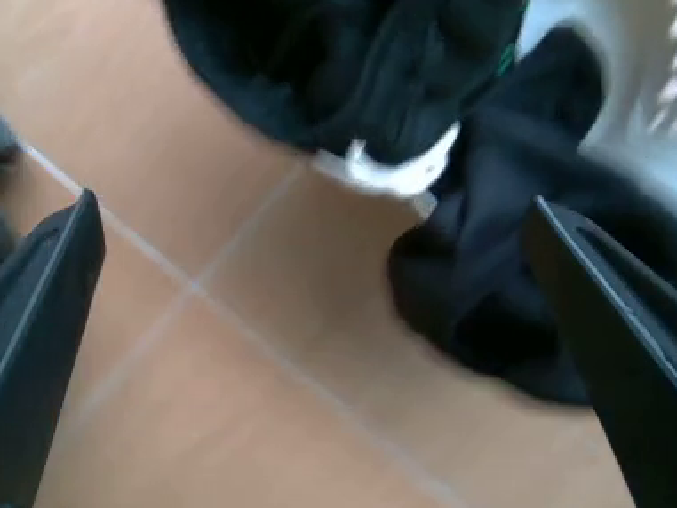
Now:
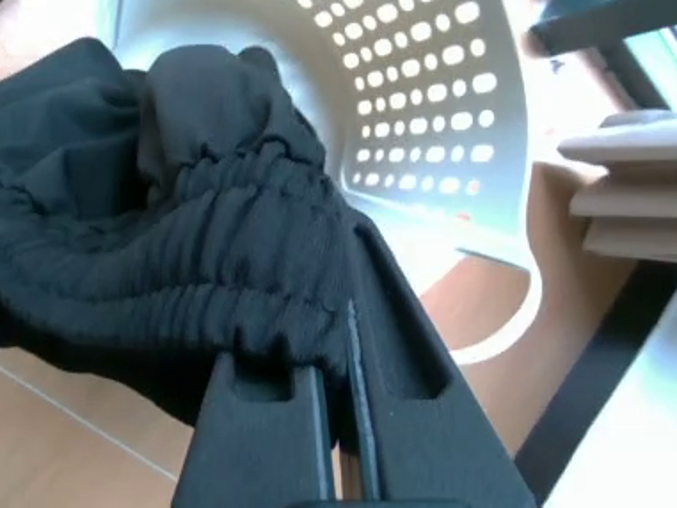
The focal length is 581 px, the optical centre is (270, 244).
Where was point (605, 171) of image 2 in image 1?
out of view
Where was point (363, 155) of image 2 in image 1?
[672, 90]
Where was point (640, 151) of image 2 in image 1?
out of view
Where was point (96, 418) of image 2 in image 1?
[311, 372]
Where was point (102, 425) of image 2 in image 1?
[316, 380]
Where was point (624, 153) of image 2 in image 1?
out of view
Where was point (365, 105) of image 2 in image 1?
out of view
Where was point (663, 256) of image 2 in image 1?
out of view
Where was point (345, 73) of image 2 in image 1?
out of view
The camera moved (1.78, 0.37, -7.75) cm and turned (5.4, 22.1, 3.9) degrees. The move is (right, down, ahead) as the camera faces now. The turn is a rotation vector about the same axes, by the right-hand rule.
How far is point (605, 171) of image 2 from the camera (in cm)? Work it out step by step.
Same point in image 1: out of view, so can't triangulate
Depth ~ 93.6 cm
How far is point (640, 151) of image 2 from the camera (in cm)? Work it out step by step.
Same point in image 1: out of view, so can't triangulate
Depth ~ 80.4 cm
